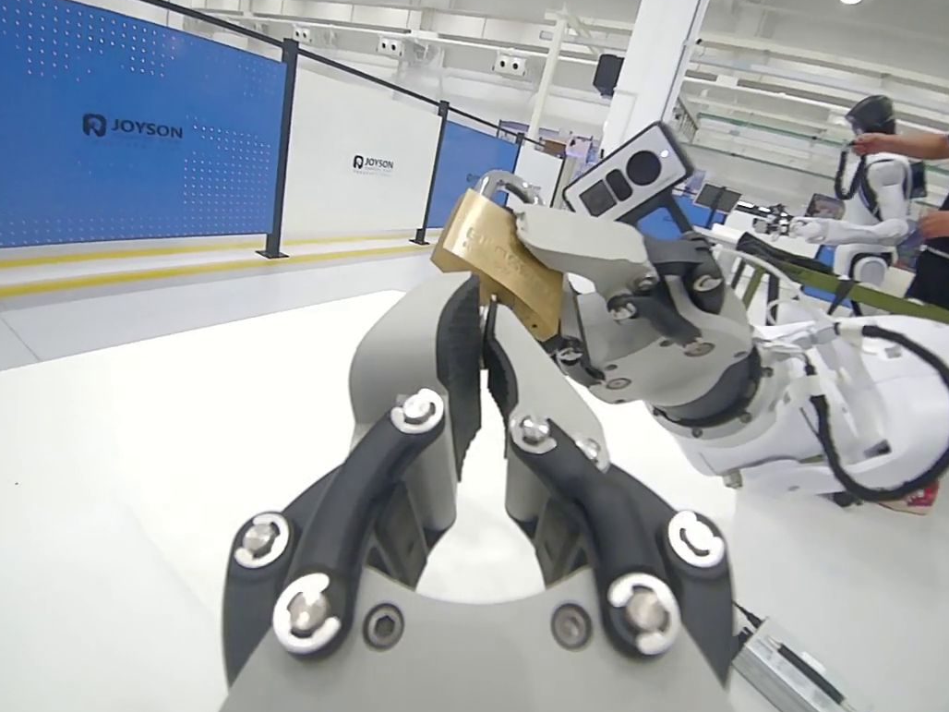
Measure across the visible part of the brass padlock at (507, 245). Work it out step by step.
Physical span ≈ 4.3 cm
Endpoints: (456, 204), (561, 289)
Apparent span = √((561 - 456)² + (289 - 204)²) = 135 px
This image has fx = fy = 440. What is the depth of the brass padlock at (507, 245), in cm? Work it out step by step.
Depth = focal length · physical span / apparent span = 440 · 4.3 / 135 = 14.0 cm
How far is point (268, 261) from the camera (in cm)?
242.5
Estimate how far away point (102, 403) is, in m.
0.357
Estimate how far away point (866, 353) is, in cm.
21.6
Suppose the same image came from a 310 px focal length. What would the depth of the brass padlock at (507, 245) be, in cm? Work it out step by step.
Depth = focal length · physical span / apparent span = 310 · 4.3 / 135 = 9.9 cm
